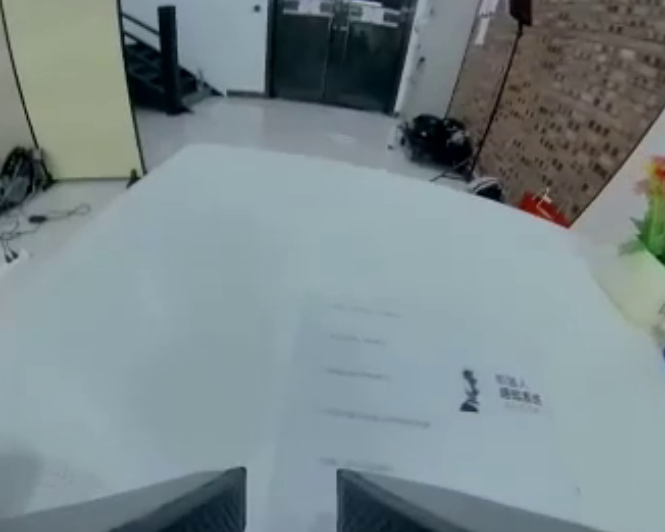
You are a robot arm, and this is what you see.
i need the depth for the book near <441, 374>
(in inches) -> Roughly 7.6 inches
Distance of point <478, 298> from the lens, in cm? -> Roughly 26.6 centimeters
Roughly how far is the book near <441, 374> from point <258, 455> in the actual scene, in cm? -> Roughly 12.9 centimeters
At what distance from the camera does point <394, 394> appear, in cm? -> Roughly 17.4 centimeters
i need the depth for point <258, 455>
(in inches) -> Roughly 5.1 inches
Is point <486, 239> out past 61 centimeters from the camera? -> No
